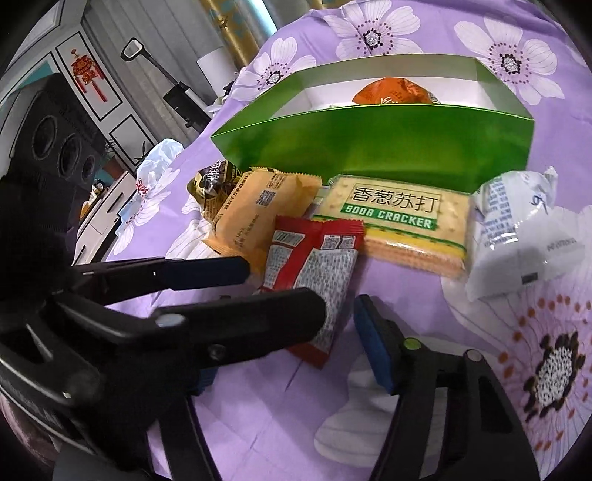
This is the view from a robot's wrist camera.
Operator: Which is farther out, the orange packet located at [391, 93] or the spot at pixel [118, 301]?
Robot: The orange packet located at [391, 93]
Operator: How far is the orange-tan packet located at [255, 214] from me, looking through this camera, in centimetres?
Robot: 16.1 cm
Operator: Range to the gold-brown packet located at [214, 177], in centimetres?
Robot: 18.5 cm
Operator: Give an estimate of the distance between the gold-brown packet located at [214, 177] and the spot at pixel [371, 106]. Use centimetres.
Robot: 14.0 cm
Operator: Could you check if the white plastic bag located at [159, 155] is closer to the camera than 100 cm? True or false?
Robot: True
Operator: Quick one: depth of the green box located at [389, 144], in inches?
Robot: 5.0 in
